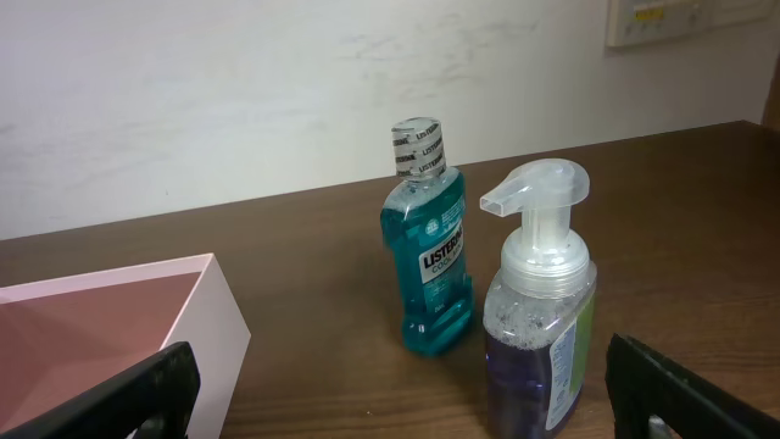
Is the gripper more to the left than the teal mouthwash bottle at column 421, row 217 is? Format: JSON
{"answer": true}
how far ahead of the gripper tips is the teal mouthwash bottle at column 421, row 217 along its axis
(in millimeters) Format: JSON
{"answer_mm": 157}
